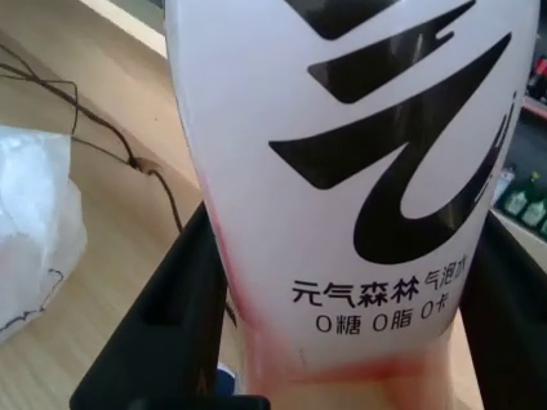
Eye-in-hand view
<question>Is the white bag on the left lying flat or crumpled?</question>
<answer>The white bag is crumpled.</answer>
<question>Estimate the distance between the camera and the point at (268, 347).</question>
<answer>approximately 3.6 inches</answer>
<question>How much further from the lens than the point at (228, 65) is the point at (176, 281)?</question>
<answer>approximately 1.1 inches</answer>
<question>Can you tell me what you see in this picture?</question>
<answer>I see a drink container with a white label and large black lettering close up between dark gripper fingers, with a wooden surface, a white plastic bag and dark cables behind it.</answer>
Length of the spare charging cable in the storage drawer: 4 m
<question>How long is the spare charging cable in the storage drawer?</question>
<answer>4 m</answer>
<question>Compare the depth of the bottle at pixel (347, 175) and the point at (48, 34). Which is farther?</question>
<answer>the point at (48, 34)</answer>
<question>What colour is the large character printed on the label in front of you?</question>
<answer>Black</answer>
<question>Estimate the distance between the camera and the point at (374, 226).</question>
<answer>approximately 2.9 inches</answer>
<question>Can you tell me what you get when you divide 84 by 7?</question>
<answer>Dividing 84 by 7 gives 12.</answer>
